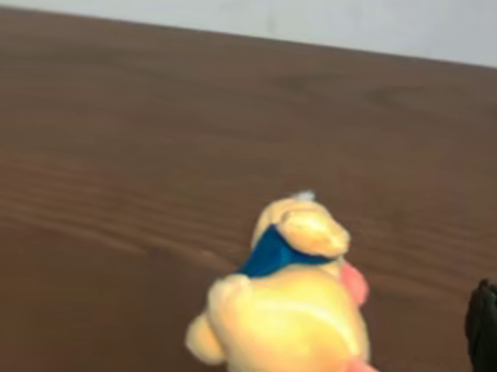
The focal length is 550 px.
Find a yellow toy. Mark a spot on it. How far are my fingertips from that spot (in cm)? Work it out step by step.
Where the fingertips would meet: pixel (199, 314), depth ≈ 9.5 cm
Yellow toy: pixel (280, 327), depth ≈ 22.4 cm
Forward = object depth − fingertip depth = 22.4 − 9.5 = 12.9 cm
Right of the fingertips ≈ 3.2 cm
Down from the fingertips ≈ 5.1 cm
Total distance = √(forward² + right² + down²) = √(12.9² + 3.2² + 5.1²) = 14.2 cm
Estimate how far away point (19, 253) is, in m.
0.329
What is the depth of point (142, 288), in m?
0.311
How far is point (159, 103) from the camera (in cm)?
48.4
